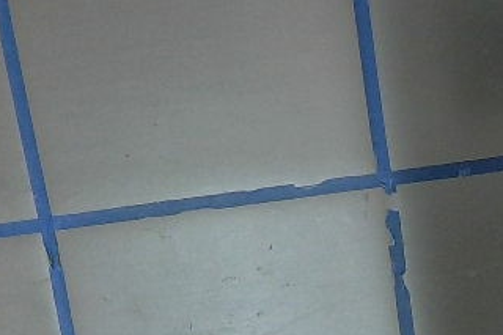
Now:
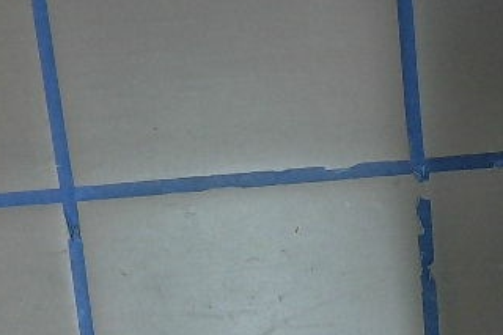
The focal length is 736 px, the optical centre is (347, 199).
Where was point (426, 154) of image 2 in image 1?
[392, 167]
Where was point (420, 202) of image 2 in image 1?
[389, 214]
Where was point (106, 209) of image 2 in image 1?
[84, 237]
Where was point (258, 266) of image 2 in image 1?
[236, 284]
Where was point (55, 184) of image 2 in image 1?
[33, 215]
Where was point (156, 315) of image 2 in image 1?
out of view
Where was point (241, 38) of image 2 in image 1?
[206, 63]
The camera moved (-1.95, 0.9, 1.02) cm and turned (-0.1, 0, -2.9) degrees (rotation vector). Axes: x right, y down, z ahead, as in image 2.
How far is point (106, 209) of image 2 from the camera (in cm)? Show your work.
Same point in image 1: (84, 237)
Lens distortion: small
Without the rotation = (84, 237) rotated by (0.1, 0, 2.9) degrees = (82, 222)
Disparity in x = 82 − 106 = -24 px
Pixels from centre = 82 − 347 = -265 px
Depth = (focal length × move right − pixels from centre × move ahead) / disparity = (736 × (-1.95) − (-265) × 1.02) / (-24) = (-1435.2 − (-270.3)) / (-24) = -1164.9 / (-24) = 48.5 cm
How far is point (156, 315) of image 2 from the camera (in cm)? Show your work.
Same point in image 1: out of view, so can't triangulate
Depth by eye ≈ 49.9 cm
